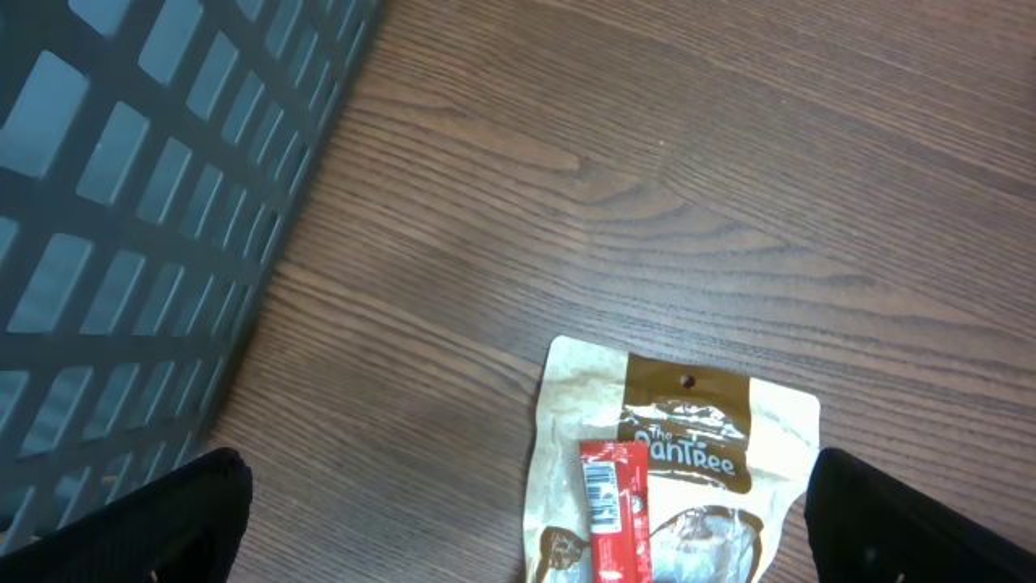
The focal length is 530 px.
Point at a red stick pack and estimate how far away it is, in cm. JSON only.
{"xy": [612, 459], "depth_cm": 26.1}
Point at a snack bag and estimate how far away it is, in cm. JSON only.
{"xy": [729, 428], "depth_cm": 27.7}
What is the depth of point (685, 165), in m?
0.312
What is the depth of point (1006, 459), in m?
0.298
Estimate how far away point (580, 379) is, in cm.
28.8
